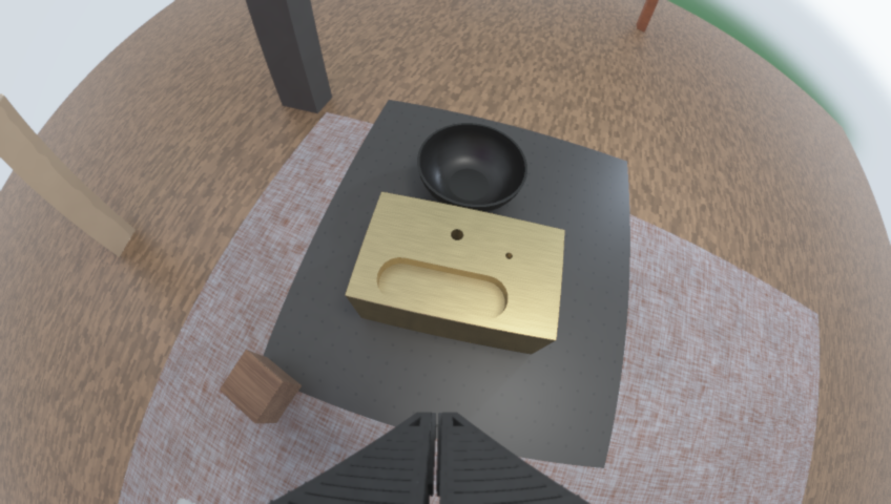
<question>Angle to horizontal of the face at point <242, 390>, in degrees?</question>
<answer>Approx. 0 degrees.</answer>
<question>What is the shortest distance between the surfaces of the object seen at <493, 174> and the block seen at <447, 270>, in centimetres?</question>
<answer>Approx. 2.1cm.</answer>
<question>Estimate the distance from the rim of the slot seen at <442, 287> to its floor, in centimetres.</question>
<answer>Approx. 1.4cm.</answer>
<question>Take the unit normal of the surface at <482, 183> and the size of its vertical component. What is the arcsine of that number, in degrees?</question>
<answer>Approx. 90 degrees.</answer>
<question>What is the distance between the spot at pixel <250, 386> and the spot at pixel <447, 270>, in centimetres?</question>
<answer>Approx. 22.4cm.</answer>
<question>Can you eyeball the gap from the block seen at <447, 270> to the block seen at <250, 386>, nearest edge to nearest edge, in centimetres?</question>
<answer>Approx. 10.2cm.</answer>
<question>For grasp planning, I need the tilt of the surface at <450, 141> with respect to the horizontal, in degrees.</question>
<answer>Approx. 64 degrees.</answer>
